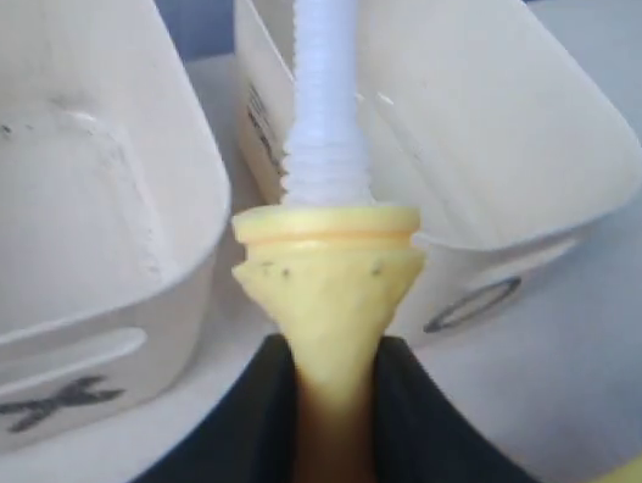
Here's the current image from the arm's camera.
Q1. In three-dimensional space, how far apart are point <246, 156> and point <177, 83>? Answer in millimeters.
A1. 144 millimeters

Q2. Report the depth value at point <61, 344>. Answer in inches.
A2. Roughly 8.9 inches from the viewpoint.

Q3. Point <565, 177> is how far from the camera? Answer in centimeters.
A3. Roughly 37.6 centimeters.

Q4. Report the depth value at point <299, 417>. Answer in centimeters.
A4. 10.5 centimeters or so.

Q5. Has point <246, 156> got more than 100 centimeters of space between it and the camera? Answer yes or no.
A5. No.

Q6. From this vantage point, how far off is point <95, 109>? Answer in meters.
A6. It's 0.432 meters away.

